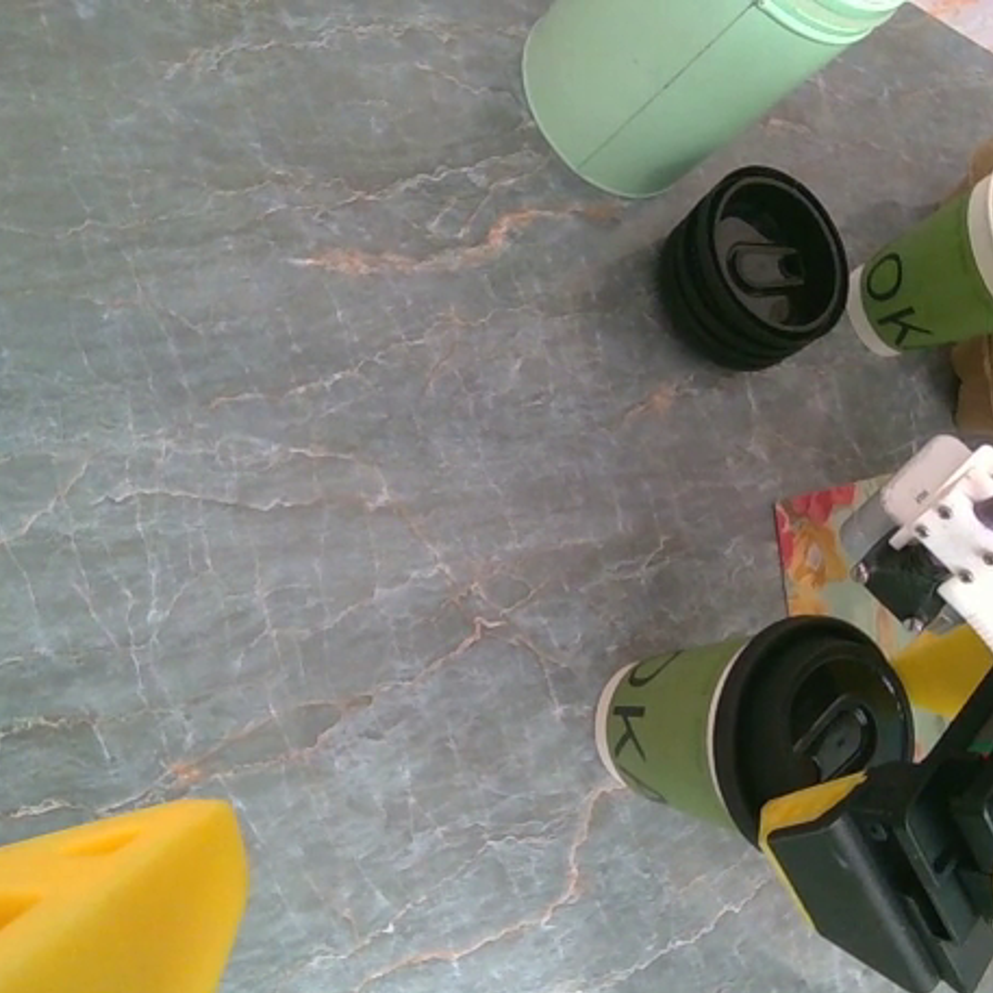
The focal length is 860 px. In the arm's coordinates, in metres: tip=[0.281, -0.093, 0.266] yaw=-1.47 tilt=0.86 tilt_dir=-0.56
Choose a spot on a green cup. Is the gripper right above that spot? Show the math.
Green cup: at (718, 728)
Spot straight below the gripper: (211, 739)
Offset right in the picture ≈ 0.145 m
Offset up in the picture ≈ 0.001 m
Picture right, in the arm's axes = (cos(yaw), sin(yaw)) = (cos(-1.47), sin(-1.47)) = (0.101, -0.995)
Picture up, in the arm's axes = (-sin(yaw), cos(yaw)) = (0.995, 0.101)
Move = offset right × picture right + offset up × picture up = 0.145 × (0.101, -0.995) + 0.001 × (0.995, 0.101) = (0.016, -0.144) m
Goal = tip + move = (0.281, -0.093) + (0.016, -0.144) = (0.297, -0.237) m
Length of the move = √(0.016² + (-0.144)²) = 0.145 m
Lined up (within 0.02 m)? 0.145 ≥ 0.02, so no
